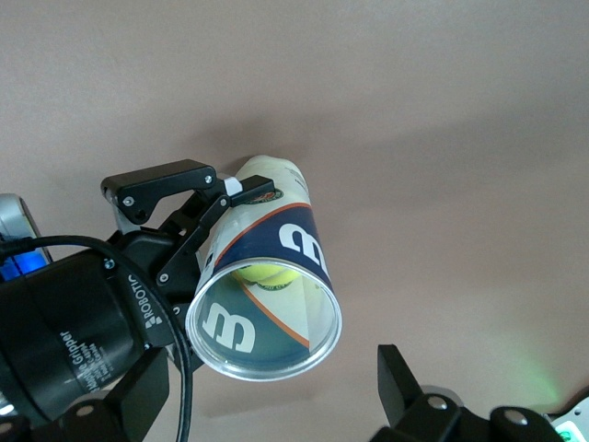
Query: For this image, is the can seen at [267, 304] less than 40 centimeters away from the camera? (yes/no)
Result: yes
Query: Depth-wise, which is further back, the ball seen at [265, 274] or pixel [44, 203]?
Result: pixel [44, 203]
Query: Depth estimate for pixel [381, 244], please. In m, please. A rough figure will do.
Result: 0.42 meters
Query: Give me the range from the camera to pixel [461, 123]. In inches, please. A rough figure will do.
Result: 14 inches
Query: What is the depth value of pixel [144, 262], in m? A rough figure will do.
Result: 0.19 meters
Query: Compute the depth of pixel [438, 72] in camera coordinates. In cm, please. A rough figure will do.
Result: 34 centimeters
